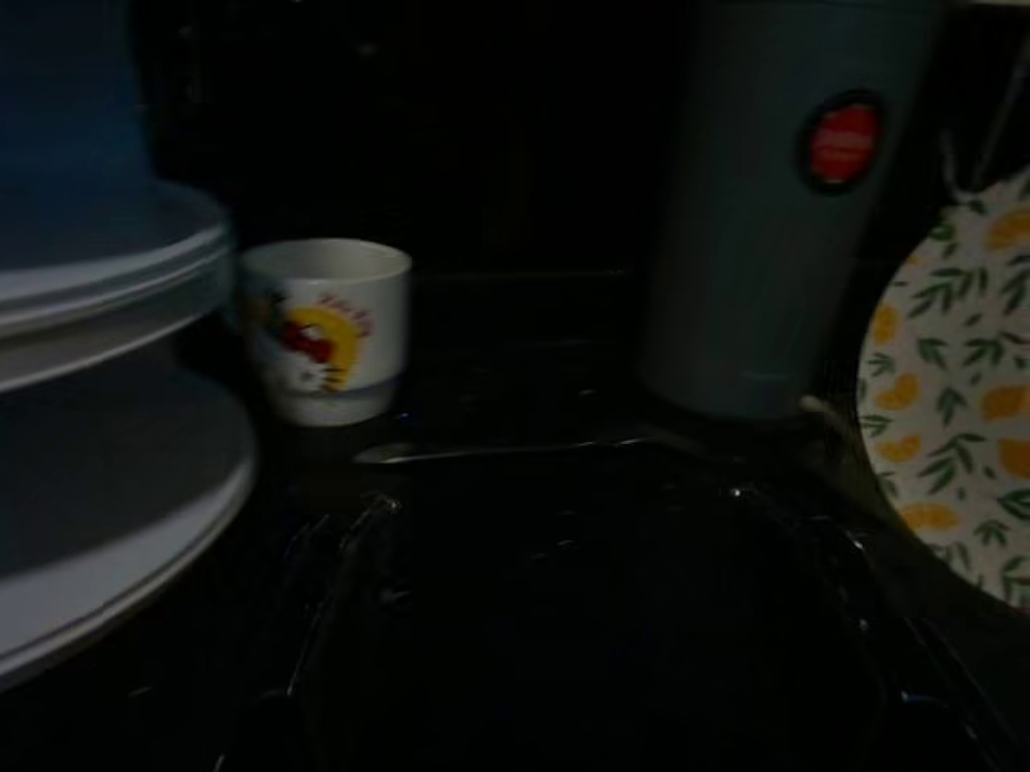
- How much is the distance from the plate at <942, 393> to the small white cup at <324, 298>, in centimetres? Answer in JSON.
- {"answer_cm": 28.5}
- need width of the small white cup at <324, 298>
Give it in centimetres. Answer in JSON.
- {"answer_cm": 7.7}
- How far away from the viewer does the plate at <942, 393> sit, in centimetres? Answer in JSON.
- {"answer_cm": 29.9}
